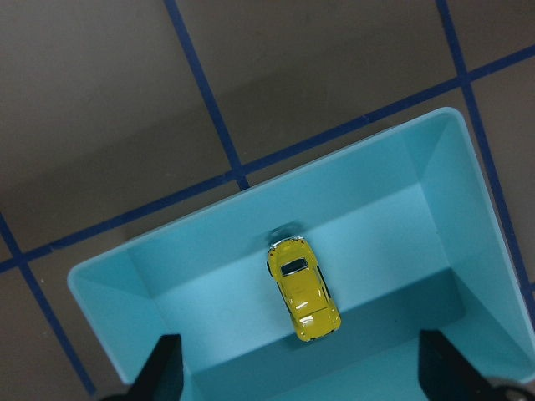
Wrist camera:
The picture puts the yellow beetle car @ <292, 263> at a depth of 359 millimetres.
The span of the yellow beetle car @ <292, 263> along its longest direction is 100 millimetres.
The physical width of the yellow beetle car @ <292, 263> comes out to 41 millimetres.
